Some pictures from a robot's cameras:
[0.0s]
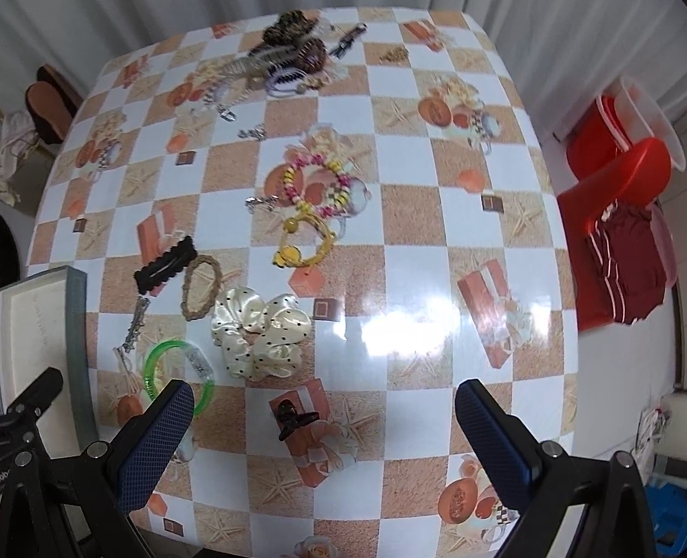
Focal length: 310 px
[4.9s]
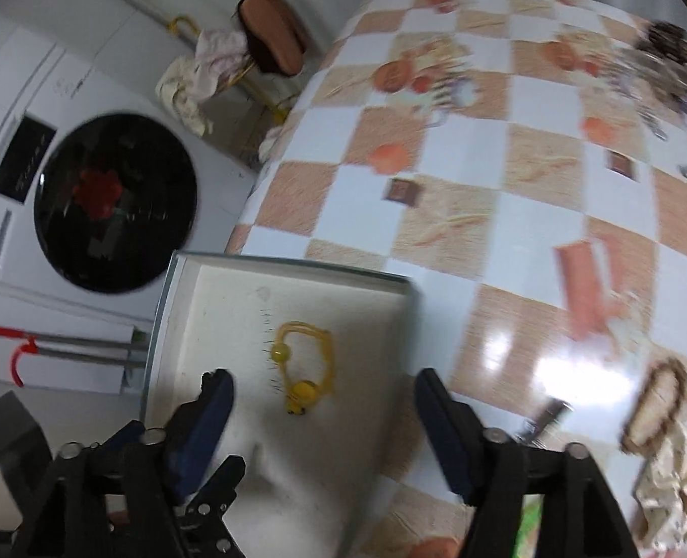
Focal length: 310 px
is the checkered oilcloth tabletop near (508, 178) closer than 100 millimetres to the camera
No.

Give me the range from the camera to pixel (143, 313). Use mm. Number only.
795

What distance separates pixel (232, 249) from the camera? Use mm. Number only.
271

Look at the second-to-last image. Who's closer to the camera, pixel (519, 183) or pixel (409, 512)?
pixel (409, 512)

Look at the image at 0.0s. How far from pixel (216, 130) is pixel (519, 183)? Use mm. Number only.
367

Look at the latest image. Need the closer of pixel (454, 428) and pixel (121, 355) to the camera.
pixel (454, 428)

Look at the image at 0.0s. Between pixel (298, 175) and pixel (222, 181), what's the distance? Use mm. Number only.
86

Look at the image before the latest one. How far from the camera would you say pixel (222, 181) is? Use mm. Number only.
313

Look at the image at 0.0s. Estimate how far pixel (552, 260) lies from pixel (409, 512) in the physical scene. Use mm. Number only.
298

